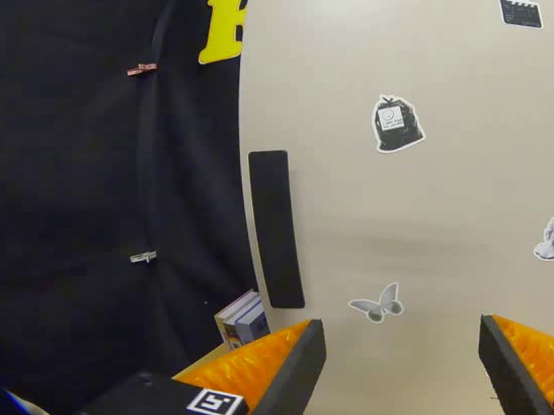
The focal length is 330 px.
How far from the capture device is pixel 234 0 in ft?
2.648

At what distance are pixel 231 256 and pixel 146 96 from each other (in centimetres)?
61.4

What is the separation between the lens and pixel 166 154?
3.148 feet

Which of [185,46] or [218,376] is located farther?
[185,46]

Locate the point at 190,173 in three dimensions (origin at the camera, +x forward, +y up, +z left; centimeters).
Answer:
(92.8, 10.2, 25.2)

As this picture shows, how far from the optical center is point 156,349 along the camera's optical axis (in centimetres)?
98.7

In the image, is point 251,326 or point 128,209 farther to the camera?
point 128,209

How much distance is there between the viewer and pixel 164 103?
0.943 m

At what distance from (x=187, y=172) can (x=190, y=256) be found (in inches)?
10.85

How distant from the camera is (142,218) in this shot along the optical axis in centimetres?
98.6

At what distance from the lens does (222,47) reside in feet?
2.763

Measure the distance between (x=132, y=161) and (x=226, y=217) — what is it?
37.2cm

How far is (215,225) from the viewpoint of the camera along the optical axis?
36.74 inches

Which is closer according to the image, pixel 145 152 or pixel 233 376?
pixel 233 376

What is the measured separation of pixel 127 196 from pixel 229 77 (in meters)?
0.496

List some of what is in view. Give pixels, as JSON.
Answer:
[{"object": "black vertical handle", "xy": [275, 229]}, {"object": "shoe cabinet", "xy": [424, 171]}]

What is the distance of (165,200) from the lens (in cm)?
97.0

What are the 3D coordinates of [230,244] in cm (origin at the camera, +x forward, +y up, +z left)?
(92.5, -11.6, 13.5)
